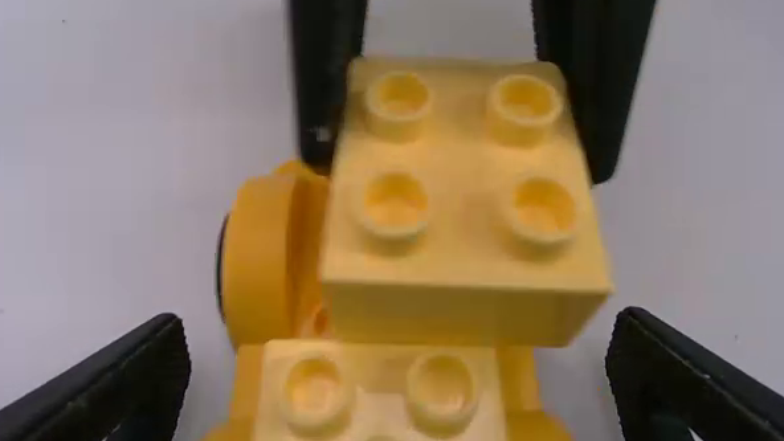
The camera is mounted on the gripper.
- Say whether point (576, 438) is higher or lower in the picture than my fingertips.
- Lower
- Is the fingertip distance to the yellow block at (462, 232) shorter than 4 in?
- Yep
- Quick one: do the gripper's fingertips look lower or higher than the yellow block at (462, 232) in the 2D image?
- Lower
